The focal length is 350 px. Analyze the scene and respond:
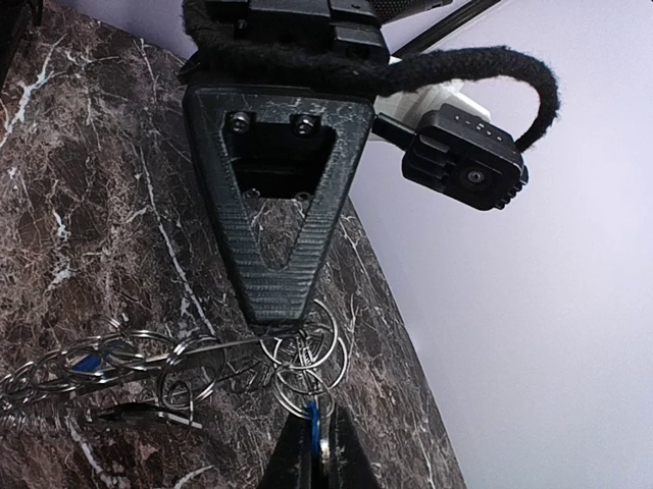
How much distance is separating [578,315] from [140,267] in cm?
71.6

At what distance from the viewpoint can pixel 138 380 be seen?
244 millimetres

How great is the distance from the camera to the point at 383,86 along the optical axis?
0.354 feet

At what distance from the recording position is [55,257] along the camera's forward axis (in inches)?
9.16

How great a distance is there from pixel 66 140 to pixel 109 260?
0.462ft

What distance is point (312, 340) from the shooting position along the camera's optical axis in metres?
0.442

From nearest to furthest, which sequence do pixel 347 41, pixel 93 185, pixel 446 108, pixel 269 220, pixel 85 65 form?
pixel 347 41 < pixel 446 108 < pixel 93 185 < pixel 85 65 < pixel 269 220

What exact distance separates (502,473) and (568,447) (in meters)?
0.153

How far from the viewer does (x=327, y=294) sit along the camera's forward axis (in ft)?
1.738

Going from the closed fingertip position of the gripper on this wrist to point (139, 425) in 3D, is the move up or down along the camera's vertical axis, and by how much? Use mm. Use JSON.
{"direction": "down", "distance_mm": 88}

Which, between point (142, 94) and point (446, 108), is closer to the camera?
point (446, 108)

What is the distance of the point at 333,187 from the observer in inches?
4.15

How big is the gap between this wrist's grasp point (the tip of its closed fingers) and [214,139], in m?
0.091

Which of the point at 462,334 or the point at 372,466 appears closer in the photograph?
the point at 372,466

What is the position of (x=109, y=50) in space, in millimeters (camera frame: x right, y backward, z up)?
(-297, -388, 281)

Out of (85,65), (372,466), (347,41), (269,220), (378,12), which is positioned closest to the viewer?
(347,41)

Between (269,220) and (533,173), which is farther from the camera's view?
(533,173)

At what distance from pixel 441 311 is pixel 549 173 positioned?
0.367 metres

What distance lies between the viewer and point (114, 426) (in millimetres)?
208

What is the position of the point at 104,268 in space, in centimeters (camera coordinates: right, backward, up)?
(-18.6, -26.8, -2.0)

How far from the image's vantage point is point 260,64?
4.10 inches

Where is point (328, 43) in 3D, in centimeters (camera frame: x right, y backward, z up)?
(0.4, -10.1, 6.6)

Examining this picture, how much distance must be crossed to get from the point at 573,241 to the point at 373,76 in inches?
25.86

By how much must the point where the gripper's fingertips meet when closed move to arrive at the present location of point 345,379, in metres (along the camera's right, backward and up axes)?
(0.039, -0.365, -0.134)

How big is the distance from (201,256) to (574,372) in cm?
68.8

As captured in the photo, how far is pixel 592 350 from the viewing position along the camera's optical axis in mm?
507

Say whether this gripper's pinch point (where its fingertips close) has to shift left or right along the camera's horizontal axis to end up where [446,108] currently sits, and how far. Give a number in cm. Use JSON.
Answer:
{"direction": "right", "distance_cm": 5.4}
